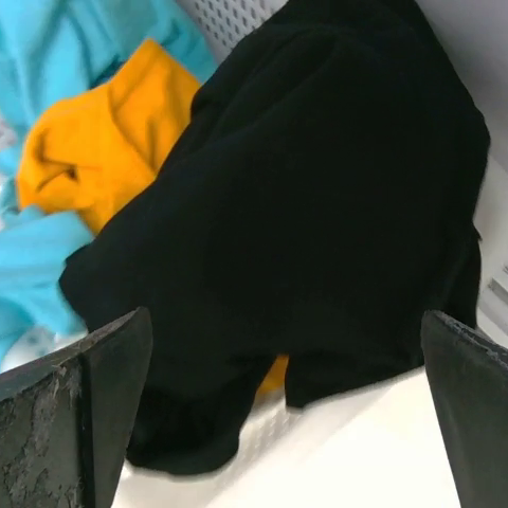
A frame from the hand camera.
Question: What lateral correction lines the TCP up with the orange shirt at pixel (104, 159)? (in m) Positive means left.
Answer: 0.104

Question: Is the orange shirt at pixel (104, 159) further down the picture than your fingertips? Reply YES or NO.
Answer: NO

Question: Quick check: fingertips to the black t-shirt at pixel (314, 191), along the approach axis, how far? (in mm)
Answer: 57

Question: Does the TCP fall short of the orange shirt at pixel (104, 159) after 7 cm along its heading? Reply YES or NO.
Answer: YES

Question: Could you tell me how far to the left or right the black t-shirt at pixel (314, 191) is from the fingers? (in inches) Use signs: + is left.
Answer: -0.4

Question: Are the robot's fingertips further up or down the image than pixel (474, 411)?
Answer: up

